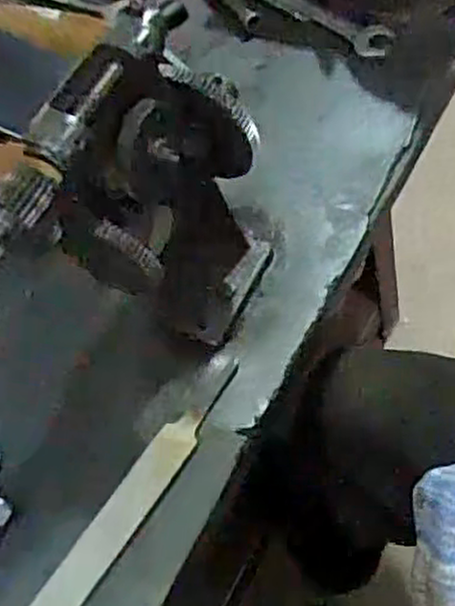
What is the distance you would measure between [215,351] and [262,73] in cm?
25.4

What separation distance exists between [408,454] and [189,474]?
21.4 centimetres

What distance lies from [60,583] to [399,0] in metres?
0.51

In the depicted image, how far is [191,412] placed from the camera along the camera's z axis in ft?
1.50

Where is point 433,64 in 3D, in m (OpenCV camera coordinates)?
(0.181, -0.208, 0.635)

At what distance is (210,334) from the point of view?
486 millimetres

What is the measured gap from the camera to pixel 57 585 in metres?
0.42

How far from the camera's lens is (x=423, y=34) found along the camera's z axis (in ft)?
2.04

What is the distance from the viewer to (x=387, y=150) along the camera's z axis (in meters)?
0.55

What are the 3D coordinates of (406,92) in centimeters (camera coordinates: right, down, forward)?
(16.1, -18.7, 65.0)

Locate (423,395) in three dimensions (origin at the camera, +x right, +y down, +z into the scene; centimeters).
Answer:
(15.4, 7.3, 55.4)

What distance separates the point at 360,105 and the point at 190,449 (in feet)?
0.97

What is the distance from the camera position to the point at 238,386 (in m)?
0.46

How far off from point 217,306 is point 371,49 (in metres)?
0.26

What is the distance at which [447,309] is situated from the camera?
1.15 m

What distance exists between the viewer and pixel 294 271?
0.51 m

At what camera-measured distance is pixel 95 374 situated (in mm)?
474

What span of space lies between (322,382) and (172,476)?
166 mm
